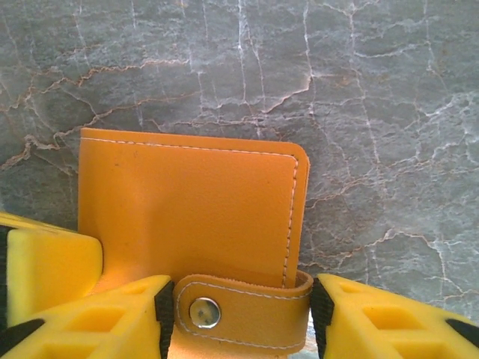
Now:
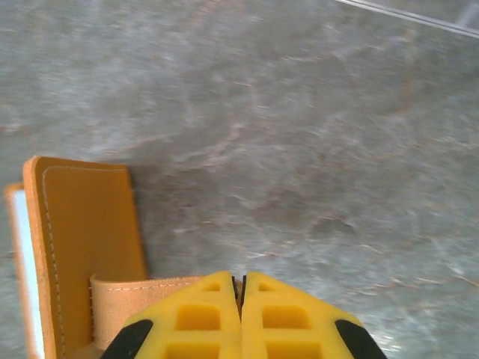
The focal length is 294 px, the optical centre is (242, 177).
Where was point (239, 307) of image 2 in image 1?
on the gripper
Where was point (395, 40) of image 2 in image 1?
out of view
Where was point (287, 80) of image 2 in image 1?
[409, 21]
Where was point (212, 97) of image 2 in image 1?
[284, 19]
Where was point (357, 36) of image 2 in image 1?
out of view
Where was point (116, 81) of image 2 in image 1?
out of view
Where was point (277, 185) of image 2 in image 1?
[350, 175]
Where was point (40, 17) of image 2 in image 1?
out of view
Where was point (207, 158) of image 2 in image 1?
[255, 113]
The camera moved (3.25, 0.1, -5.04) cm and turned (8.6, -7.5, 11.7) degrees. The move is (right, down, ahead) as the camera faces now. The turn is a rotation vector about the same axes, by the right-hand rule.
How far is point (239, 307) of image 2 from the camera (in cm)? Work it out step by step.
In image 1: it moves with the camera, so can't triangulate
Depth by eye ≈ 7.0 cm
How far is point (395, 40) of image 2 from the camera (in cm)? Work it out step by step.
In image 1: out of view, so can't triangulate
Depth by eye ≈ 13.0 cm
